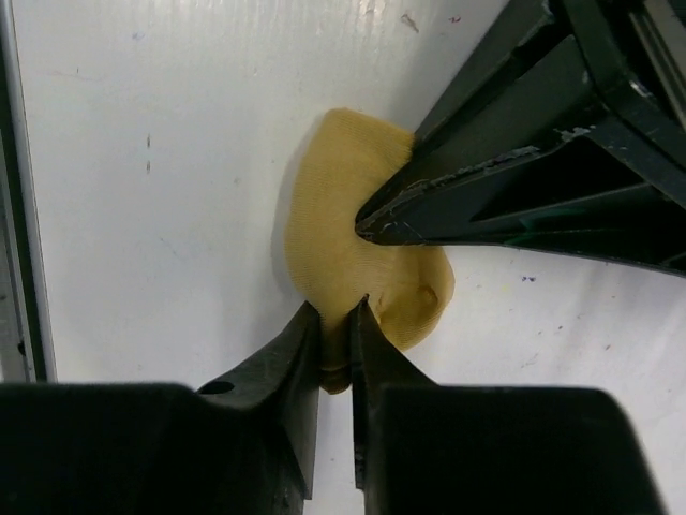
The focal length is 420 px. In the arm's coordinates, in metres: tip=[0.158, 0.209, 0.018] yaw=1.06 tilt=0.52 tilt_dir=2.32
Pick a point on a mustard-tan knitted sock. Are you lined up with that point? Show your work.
Mustard-tan knitted sock: at (356, 150)
Where the gripper would land: (336, 307)
Error right in the picture ≈ 0.007 m
Error up in the picture ≈ 0.055 m
Picture right, in the arm's axes = (cos(yaw), sin(yaw)) = (cos(1.06), sin(1.06)) = (0.489, 0.872)
Picture up, in the arm's axes = (-sin(yaw), cos(yaw)) = (-0.872, 0.489)
Move = error right * picture right + error up * picture up = 0.007 * (0.489, 0.872) + 0.055 * (-0.872, 0.489) = (-0.045, 0.033) m
Target = tip + move = (0.158, 0.209) + (-0.045, 0.033) = (0.113, 0.242) m
Length of the move = sqrt((-0.045)^2 + 0.033^2) = 0.056 m
Lined up (within 0.02 m)? 0.056 >= 0.02, so no
